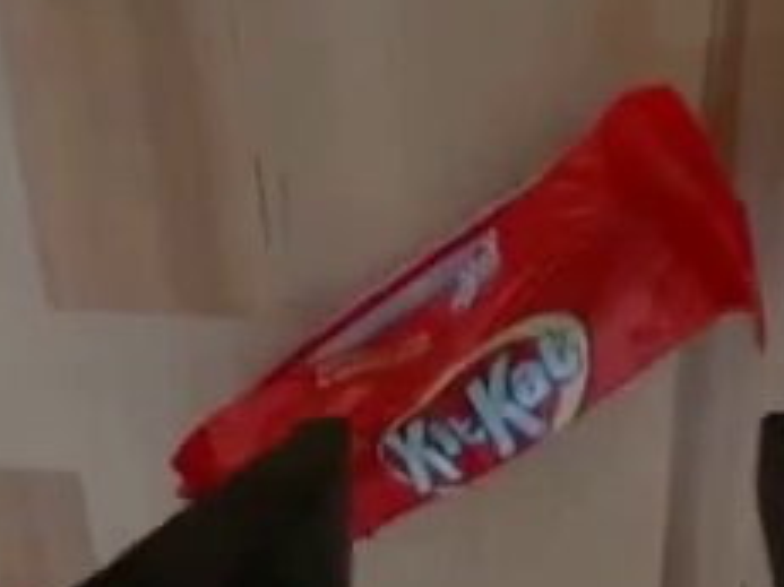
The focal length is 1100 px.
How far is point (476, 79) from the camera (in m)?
0.141
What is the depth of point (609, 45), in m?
0.137
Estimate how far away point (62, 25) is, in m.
0.145
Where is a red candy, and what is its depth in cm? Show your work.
Pixel: (588, 273)
Endpoints: (182, 470), (735, 194)
Apparent span = sqrt((735 - 182)**2 + (470 - 194)**2) = 618 px
True span ~ 8.3 cm
Depth = focal length * true span / apparent span = 1100 * 8.3 / 618 = 14.8 cm
